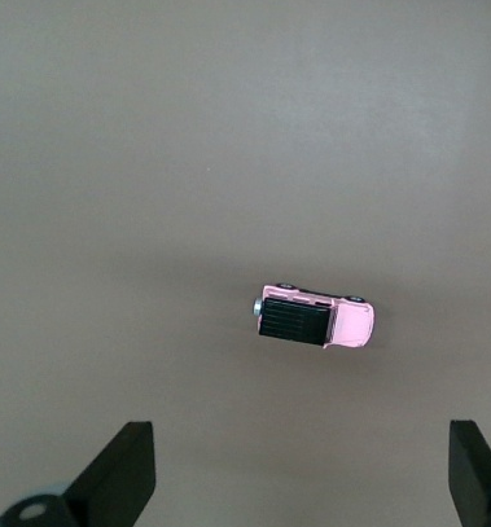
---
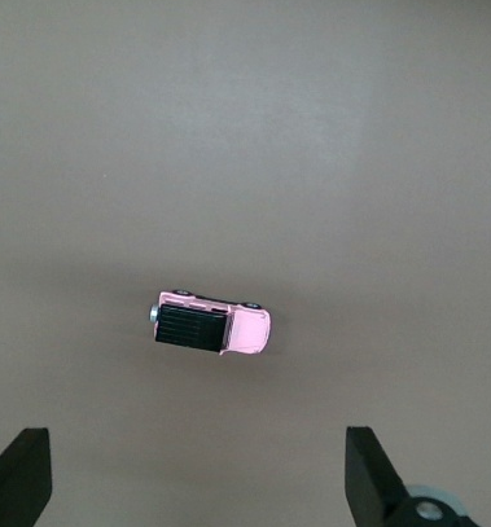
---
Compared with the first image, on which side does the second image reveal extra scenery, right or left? right
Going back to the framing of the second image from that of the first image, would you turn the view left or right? right
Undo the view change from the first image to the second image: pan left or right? left
